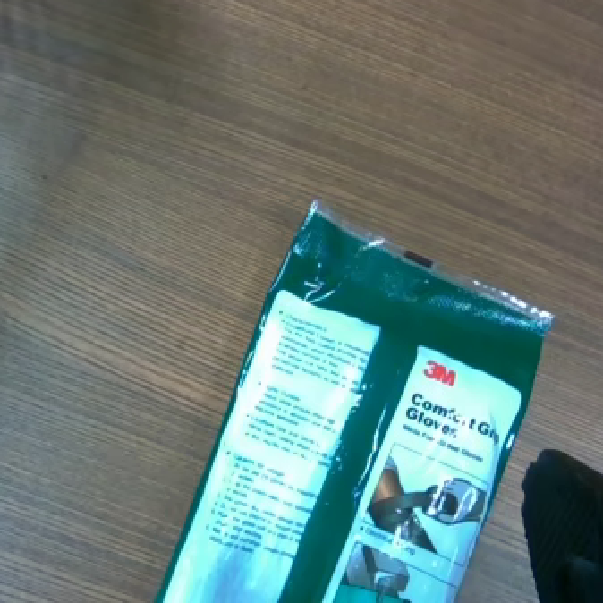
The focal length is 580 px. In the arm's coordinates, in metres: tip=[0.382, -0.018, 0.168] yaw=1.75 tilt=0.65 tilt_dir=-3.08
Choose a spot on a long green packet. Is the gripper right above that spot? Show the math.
Long green packet: pixel (342, 507)
Going straight down, the gripper lands at: (186, 427)
Error right in the picture ≈ 0.070 m
Error up in the picture ≈ -0.034 m
Picture right, in the arm's axes = (cos(yaw), sin(yaw)) = (cos(1.75), sin(1.75)) = (-0.178, 0.984)
Picture up, in the arm's axes = (-sin(yaw), cos(yaw)) = (-0.984, -0.178)
Move = error right · picture right + error up · picture up = 0.070 · (-0.178, 0.984) + (-0.034) · (-0.984, -0.178) = (0.021, 0.075) m
New position = tip + move = (0.382, -0.018) + (0.021, 0.075) = (0.403, 0.057) m
Distance to move = √(0.021² + 0.075²) = 0.078 m
Lined up (within 0.02 m)? 0.078 ≥ 0.02, so no
